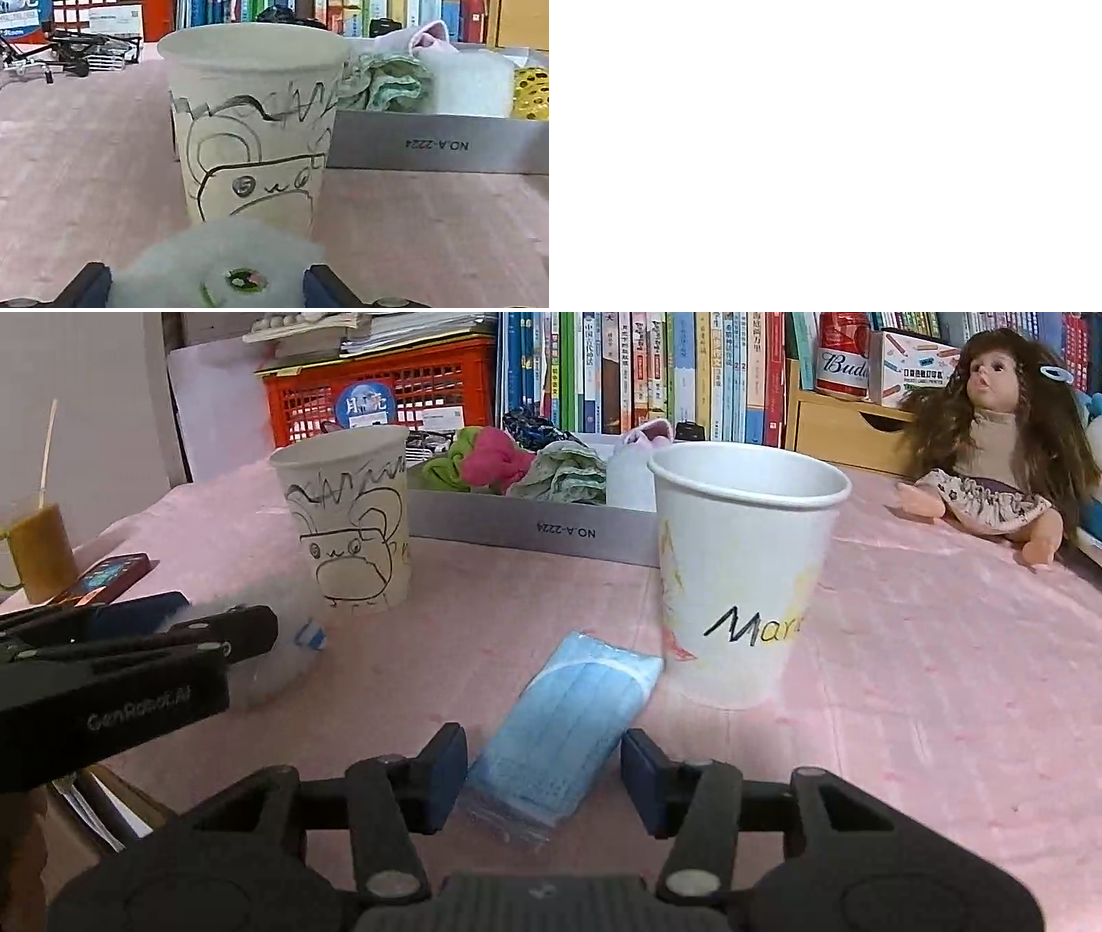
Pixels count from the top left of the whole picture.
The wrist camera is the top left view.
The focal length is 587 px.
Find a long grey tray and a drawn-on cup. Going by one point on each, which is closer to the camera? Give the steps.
Long grey tray: pixel (459, 148), depth: about 30.5 cm
Drawn-on cup: pixel (252, 120), depth: about 20.6 cm
Depths: 20.6 < 30.5
Closer: drawn-on cup
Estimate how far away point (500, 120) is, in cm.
29.6
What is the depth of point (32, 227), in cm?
26.3
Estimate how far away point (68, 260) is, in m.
0.24
